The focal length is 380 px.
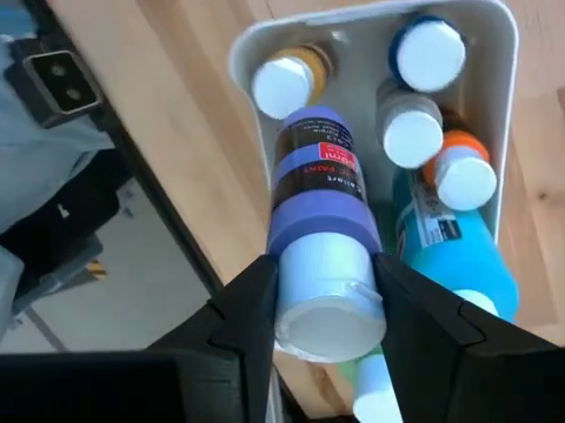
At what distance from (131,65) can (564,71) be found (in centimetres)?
30.2

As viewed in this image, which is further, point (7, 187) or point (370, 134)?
point (7, 187)

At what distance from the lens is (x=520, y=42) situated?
0.760 feet

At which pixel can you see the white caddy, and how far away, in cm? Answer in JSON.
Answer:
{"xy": [493, 34], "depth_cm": 17.7}

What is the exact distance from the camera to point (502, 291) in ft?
0.509

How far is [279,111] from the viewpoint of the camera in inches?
7.14

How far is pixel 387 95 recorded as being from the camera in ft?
0.661

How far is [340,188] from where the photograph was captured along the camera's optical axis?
11.1cm

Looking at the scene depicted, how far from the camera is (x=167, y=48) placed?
285 millimetres

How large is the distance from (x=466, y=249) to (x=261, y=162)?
184 millimetres

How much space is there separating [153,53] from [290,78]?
0.531 ft

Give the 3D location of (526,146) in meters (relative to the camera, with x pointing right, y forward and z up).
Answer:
(0.169, 0.257, 0.045)

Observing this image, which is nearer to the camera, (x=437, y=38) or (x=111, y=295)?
(x=437, y=38)

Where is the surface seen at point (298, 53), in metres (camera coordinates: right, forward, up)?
(0.008, 0.188, 0.078)

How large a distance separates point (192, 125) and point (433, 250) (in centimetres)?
21.6

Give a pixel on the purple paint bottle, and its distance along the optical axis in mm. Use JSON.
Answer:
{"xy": [321, 223], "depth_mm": 101}

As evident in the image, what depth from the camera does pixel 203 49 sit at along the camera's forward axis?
0.279 meters

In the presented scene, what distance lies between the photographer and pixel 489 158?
202 millimetres

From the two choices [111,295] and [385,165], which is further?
[111,295]
